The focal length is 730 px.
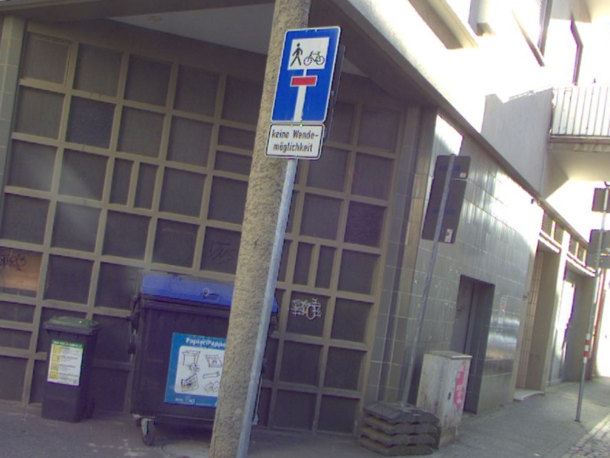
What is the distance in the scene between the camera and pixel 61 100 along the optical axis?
7000 millimetres

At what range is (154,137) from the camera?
733 centimetres

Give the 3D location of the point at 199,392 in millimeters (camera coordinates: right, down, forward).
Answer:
(-923, 1371, 6213)

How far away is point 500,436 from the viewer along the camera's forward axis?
9684 millimetres

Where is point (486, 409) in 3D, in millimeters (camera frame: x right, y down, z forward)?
(2841, 2741, 11663)

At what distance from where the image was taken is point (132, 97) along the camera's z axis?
23.9 ft

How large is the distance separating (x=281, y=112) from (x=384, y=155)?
10.3 feet

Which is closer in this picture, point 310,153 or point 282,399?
point 310,153

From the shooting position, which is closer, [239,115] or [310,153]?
[310,153]

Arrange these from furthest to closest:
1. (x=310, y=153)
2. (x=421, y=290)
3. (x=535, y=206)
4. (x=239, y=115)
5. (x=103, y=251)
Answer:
(x=535, y=206) > (x=421, y=290) > (x=239, y=115) > (x=103, y=251) > (x=310, y=153)

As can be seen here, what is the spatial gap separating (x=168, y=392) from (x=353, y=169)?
3.12 m

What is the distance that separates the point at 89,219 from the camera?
7086mm

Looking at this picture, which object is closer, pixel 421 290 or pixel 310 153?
pixel 310 153

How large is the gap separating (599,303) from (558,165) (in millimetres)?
10415

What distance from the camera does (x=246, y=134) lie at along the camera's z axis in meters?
7.59

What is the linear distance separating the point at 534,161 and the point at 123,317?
7625mm

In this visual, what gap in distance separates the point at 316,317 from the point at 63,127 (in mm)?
3201

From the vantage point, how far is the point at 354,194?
7.94m

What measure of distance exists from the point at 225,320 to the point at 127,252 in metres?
1.55

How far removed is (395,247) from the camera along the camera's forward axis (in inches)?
315

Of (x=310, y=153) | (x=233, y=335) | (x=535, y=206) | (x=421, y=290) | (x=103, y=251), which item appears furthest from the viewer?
(x=535, y=206)

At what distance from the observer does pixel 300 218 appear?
25.1ft

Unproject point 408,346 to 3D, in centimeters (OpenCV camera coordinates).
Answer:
(113, 125, 812)
